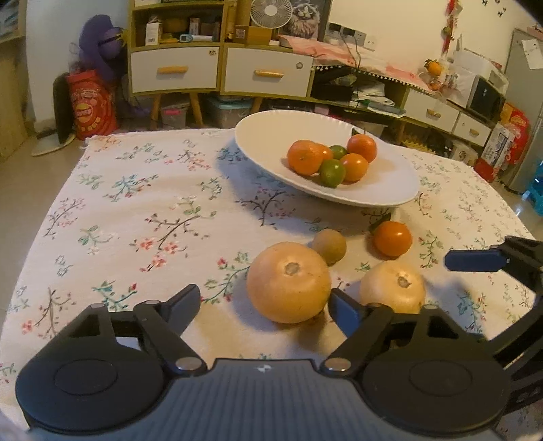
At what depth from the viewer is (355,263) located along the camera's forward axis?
20.3 centimetres

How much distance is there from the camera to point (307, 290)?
0.133m

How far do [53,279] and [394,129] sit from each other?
1.630 m

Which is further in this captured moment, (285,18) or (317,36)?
(317,36)

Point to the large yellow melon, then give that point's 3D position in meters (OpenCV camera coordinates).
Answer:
[288, 282], at (0.014, 0.027, 0.134)

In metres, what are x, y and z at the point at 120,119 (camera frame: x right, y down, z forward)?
(-0.707, -0.558, 1.014)

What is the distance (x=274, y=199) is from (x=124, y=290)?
0.154m

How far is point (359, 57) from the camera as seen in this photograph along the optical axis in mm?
915

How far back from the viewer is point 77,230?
6.96 inches

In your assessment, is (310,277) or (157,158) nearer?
(310,277)

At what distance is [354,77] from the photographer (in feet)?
3.073

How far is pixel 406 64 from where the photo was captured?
1.123 meters

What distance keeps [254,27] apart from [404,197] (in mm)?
980

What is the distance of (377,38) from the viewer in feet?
3.337

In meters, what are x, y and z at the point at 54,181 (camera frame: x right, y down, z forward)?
(-0.828, -0.199, 0.732)

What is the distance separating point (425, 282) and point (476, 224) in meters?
0.193

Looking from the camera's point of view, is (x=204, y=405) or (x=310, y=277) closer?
(x=204, y=405)

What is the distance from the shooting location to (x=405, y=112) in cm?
104.1
